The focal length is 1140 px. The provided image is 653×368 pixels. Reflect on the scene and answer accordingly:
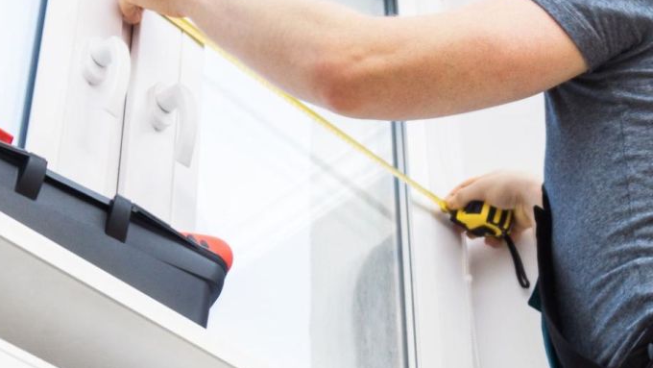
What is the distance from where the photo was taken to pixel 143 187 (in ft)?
4.51

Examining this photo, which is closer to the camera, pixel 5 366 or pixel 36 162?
pixel 5 366

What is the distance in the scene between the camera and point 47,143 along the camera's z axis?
1.30 m

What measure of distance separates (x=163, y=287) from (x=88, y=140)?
0.38 metres

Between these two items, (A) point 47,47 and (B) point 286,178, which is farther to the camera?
(B) point 286,178

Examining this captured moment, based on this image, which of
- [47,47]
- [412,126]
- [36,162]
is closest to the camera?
[36,162]

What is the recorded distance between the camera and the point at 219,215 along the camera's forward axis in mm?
1541

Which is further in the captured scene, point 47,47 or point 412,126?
point 412,126

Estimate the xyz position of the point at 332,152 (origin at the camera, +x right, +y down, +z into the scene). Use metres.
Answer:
(0.01, -0.05, 1.81)

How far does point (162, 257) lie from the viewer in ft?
3.41

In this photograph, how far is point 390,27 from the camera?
3.37ft

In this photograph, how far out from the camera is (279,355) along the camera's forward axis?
1.50m

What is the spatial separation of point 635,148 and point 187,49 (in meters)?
0.70

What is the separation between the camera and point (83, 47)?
1.41 meters

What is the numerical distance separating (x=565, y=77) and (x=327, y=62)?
0.73 feet

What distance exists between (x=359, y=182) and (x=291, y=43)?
2.62ft

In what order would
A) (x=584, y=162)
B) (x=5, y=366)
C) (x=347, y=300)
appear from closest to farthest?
1. (x=5, y=366)
2. (x=584, y=162)
3. (x=347, y=300)

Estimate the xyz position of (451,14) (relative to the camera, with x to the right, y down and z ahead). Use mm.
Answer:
(112, -151, 1029)

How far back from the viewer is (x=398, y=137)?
198 cm

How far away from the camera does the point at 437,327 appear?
5.79 ft

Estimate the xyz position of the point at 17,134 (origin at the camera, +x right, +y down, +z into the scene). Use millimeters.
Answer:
(-360, -57, 1327)

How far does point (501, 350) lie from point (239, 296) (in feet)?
1.62

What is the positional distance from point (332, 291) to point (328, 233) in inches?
4.0
